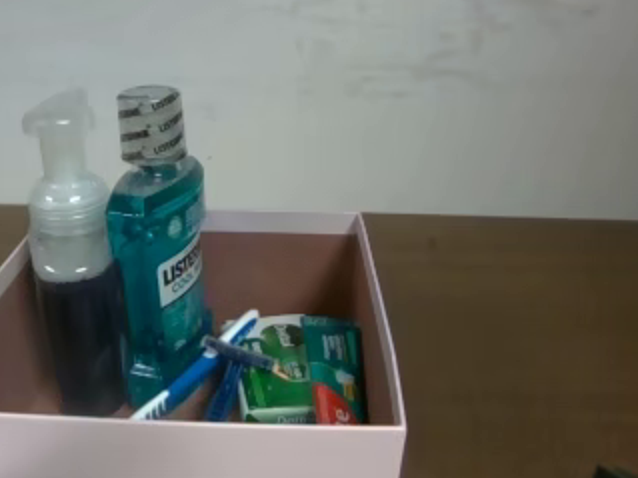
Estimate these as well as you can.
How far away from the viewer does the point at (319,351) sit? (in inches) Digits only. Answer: 14.0
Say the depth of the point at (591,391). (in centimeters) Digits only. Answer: 40.7
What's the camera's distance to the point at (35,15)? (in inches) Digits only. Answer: 21.6
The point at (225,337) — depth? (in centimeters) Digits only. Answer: 37.1
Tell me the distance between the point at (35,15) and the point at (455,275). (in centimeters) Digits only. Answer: 42.0
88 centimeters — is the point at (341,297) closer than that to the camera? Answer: yes
